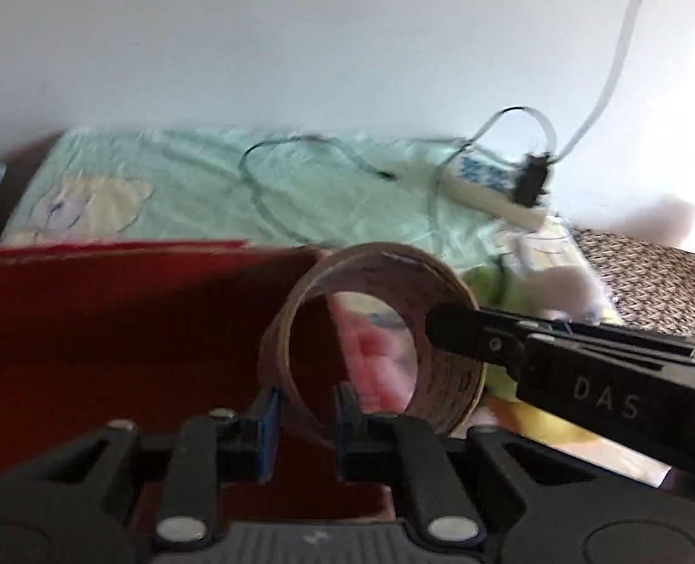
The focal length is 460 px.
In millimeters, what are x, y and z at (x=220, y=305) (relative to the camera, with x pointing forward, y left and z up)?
(310, 86, -16)

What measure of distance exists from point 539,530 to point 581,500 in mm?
11

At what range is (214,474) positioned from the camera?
76 mm

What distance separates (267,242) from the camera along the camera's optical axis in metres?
0.51

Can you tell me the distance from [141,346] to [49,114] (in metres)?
0.39

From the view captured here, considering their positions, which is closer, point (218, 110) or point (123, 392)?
point (123, 392)

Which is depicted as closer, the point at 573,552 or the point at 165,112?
the point at 573,552

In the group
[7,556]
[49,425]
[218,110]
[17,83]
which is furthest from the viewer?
[218,110]

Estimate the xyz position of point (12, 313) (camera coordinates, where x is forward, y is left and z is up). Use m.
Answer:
(0.268, 0.237, -0.022)

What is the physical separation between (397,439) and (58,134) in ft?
2.02

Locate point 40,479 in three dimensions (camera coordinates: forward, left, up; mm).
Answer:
(65, 55, -36)

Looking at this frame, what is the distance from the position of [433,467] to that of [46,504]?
0.07 m

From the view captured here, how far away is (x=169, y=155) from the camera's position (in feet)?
1.87

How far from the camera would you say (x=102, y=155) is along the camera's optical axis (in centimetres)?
53.0

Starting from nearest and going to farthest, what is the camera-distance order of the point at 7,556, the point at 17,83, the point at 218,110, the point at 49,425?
the point at 7,556 → the point at 49,425 → the point at 17,83 → the point at 218,110

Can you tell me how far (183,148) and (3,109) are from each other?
261 millimetres

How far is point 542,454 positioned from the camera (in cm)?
8.4

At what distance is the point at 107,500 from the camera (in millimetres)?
64

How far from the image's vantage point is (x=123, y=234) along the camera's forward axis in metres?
0.44

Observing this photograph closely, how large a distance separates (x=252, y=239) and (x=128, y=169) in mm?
194

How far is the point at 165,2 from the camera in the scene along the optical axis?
470mm

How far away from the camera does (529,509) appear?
0.06 meters

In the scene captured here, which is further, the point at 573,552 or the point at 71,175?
the point at 71,175
